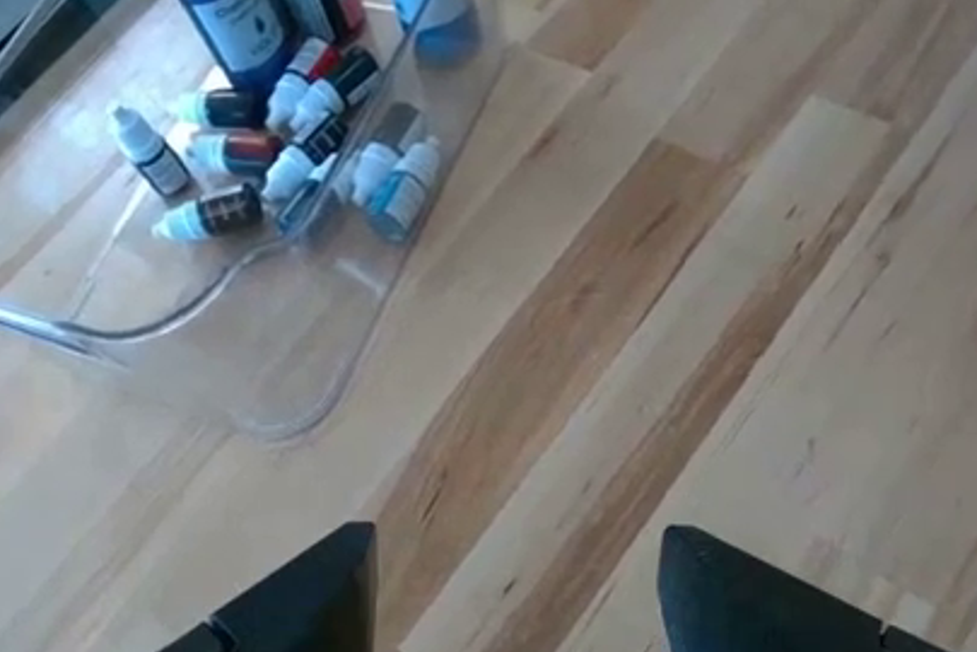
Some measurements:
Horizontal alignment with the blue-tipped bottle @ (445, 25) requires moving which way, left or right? Left.
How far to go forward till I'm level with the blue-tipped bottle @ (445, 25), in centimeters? 29.3 cm.
